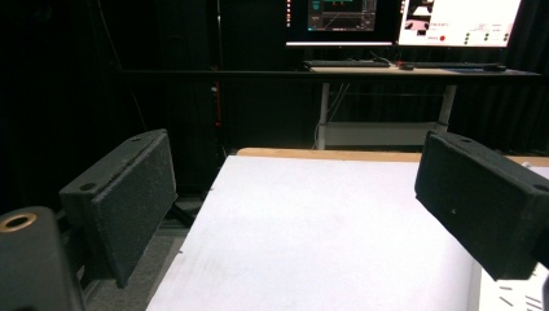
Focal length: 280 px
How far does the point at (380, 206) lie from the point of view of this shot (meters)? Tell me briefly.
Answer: Looks like 0.36 metres.
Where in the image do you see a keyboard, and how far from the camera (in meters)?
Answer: (346, 62), 1.55 metres
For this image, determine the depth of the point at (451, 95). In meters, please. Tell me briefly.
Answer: Estimated at 1.71 metres.
